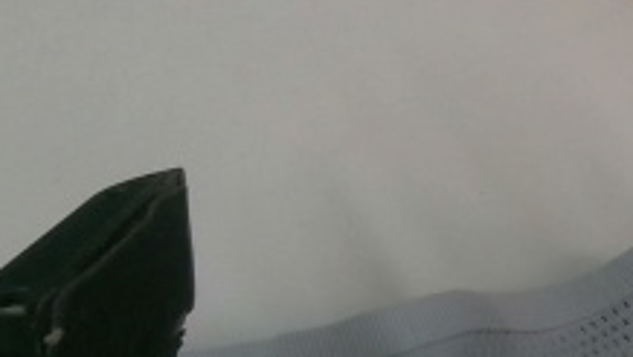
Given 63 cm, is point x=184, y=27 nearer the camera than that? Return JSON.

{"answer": true}

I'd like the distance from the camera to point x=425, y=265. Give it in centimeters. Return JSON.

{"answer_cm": 19.4}

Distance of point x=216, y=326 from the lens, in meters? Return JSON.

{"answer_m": 0.191}

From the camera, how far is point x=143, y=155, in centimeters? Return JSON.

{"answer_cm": 23.4}

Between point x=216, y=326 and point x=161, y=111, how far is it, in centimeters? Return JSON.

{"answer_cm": 9.2}

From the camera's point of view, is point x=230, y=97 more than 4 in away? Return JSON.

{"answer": true}

